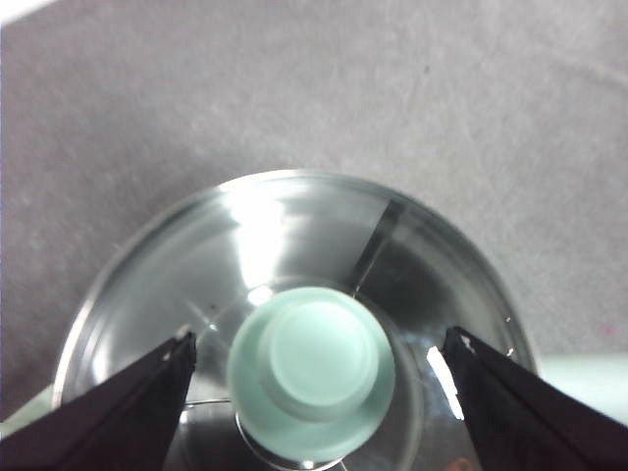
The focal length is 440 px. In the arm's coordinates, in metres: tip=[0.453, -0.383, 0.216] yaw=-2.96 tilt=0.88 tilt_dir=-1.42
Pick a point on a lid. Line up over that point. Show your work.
Lid: at (312, 369)
Where the gripper would land: (324, 343)
Error right in the picture ≈ -0.004 m
Error up in the picture ≈ -0.010 m
Picture right, in the arm's axes = (cos(yaw), sin(yaw)) = (cos(-2.96), sin(-2.96)) = (-0.984, -0.181)
Picture up, in the arm's axes = (-sin(yaw), cos(yaw)) = (0.181, -0.984)
Move = error right · picture right + error up · picture up = -0.004 · (-0.984, -0.181) + (-0.010) · (0.181, -0.984) = (0.002, 0.011) m
Goal = tip + move = (0.453, -0.383) + (0.002, 0.011) = (0.455, -0.372) m
Length of the move = √(0.002² + 0.011²) = 0.011 m
Lined up to begin with (within 0.02 m)? 0.011 < 0.02, so yes
